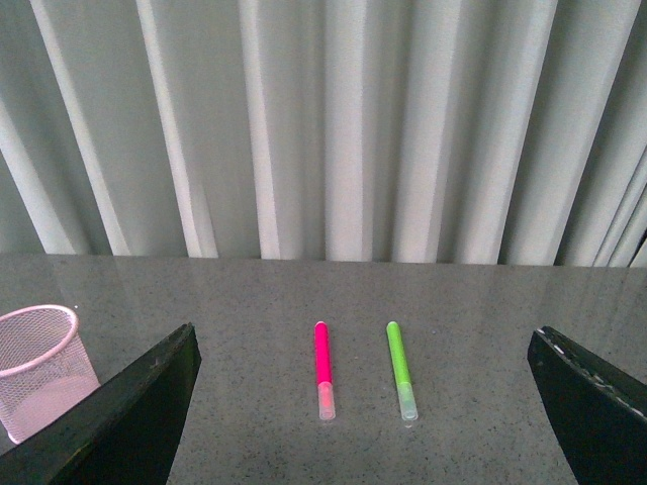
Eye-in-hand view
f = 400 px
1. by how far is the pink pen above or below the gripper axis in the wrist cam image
Go 26 cm down.
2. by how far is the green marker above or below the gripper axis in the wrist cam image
Go 26 cm down.
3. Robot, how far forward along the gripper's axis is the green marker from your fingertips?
22 cm from the fingertips.
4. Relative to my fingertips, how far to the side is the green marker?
It's 7 cm to the right.
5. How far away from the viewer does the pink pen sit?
43 cm, roughly.
